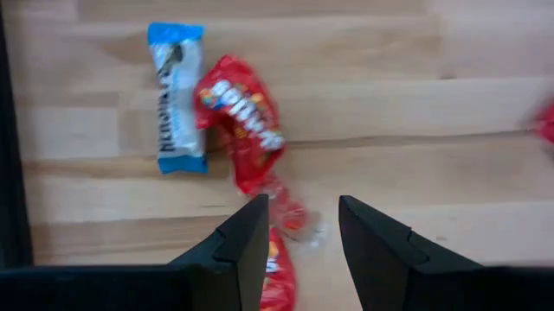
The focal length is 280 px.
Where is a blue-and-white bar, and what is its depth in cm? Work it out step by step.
Pixel: (180, 98)
Edge pixels: (175, 24), (179, 171)
Span in pixels = √((179 - 175)² + (171 - 24)²) = 147 px
True span ≈ 9.0 cm
Depth = focal length · true span / span in pixels = 280 · 9.0 / 147 = 17.1 cm
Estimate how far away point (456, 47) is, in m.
0.187
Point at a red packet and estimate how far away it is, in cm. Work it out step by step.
Pixel: (242, 121)
Edge pixels: (209, 72), (271, 167)
Span in pixels = √((271 - 209)² + (167 - 72)²) = 113 px
True span ≈ 6.8 cm
Depth = focal length · true span / span in pixels = 280 · 6.8 / 113 = 16.8 cm
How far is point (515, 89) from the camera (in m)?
0.191
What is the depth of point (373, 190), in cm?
19.6
